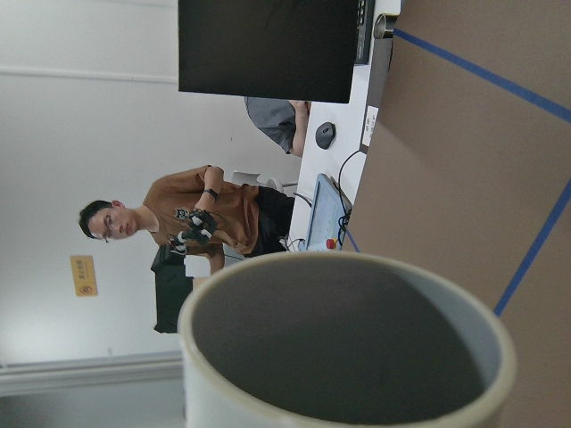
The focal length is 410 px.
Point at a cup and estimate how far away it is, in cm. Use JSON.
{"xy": [337, 339], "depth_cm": 15.0}
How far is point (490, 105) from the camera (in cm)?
47.1
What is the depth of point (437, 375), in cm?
12.9
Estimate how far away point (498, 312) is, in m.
0.461
